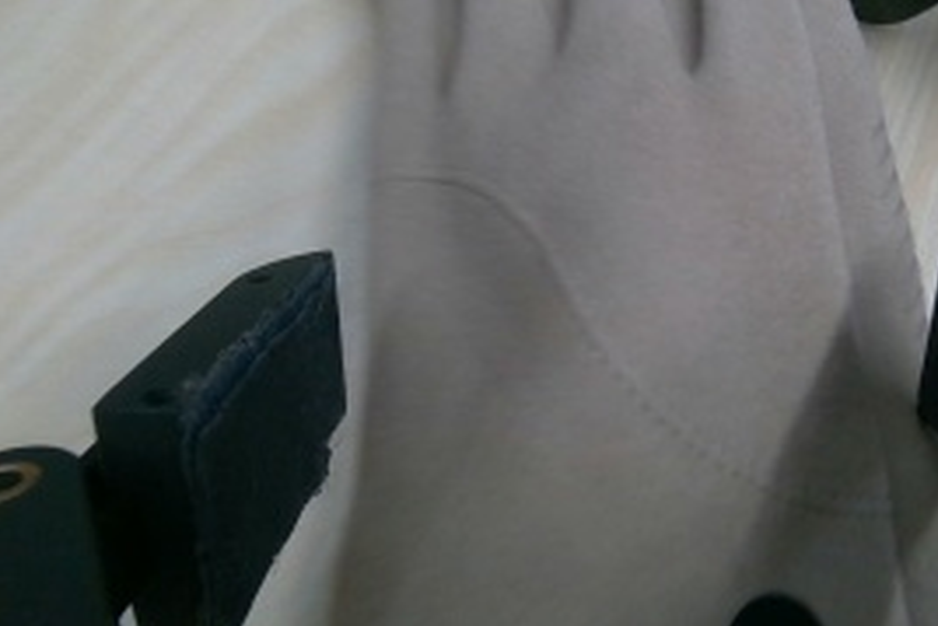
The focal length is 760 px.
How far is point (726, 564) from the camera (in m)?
0.096
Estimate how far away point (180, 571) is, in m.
0.065
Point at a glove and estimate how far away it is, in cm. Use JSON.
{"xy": [663, 487], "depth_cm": 10.0}
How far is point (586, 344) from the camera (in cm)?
11.1
